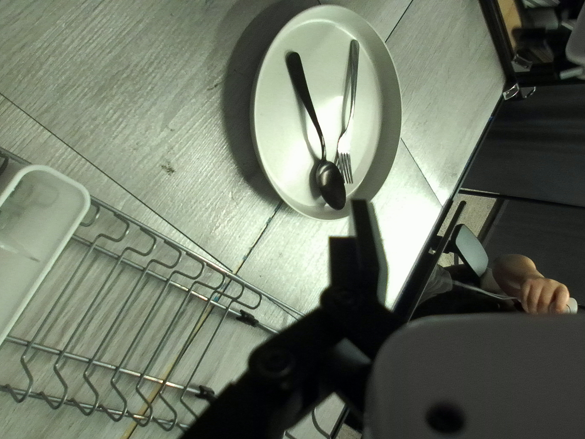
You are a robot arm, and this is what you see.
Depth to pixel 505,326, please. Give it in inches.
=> ~3.0 inches
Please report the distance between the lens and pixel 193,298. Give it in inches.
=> ~18.5 inches
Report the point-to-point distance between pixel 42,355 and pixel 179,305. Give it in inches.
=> ~4.9 inches
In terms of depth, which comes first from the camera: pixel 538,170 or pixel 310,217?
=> Pixel 310,217
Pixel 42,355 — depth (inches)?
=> ~15.0 inches
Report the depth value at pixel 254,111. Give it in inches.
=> ~18.1 inches
